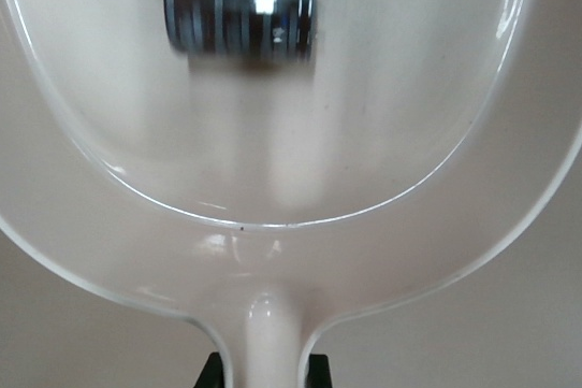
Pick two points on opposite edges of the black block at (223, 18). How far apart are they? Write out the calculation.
True span ~ 5.7 cm
Edges: (164, 18), (316, 18)
Span in pixels = 316 - 164 = 152 px
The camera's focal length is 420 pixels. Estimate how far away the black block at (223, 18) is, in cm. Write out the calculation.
Distance = focal length * true span / span in pixels = 420 * 5.7 / 152 = 15.8 cm
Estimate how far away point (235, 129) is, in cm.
18.0
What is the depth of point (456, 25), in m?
0.162
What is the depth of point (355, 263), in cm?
16.8
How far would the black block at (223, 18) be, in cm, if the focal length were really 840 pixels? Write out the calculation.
Distance = focal length * true span / span in pixels = 840 * 5.7 / 152 = 31.5 cm
